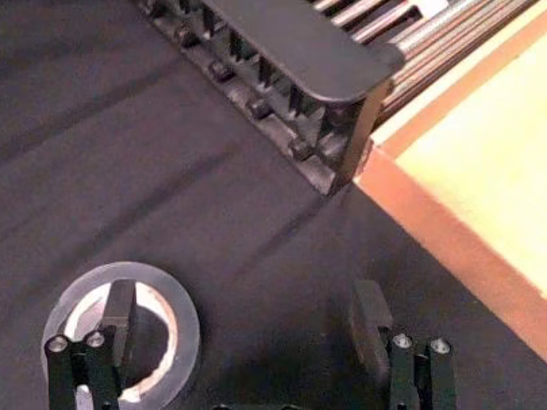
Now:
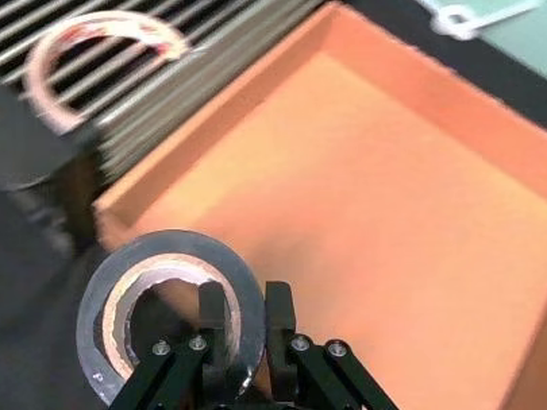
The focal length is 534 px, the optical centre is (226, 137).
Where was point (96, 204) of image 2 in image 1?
[373, 137]
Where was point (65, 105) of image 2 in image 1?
hidden
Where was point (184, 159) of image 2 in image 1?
[442, 106]
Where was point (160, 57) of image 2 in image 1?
[408, 3]
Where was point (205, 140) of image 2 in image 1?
[463, 90]
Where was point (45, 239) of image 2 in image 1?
[301, 172]
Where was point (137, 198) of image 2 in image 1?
[400, 139]
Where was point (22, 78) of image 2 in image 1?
hidden
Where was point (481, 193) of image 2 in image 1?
out of view
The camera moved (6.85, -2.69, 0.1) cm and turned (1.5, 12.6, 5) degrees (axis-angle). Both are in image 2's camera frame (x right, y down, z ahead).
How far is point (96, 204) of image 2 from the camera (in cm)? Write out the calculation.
Same point in image 1: (373, 137)
Lens distortion: small
Without the rotation = (373, 137) rotated by (-1.5, -12.6, -5) degrees = (252, 143)
Parallax in x = 252 - 96 = 156 px
Pixels from centre = 252 - 226 = 26 px
Depth = (focal length * move right - pixels from centre * move ahead) / parallax = (534 * 6.85 - 26 * 0.1) / 156 = (3657.9 - 2.6) / 156 = 3655.3 / 156 = 23.4 cm
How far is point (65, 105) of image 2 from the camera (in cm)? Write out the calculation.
Same point in image 1: hidden, so can't triangulate
Depth by eye ≈ 30.7 cm
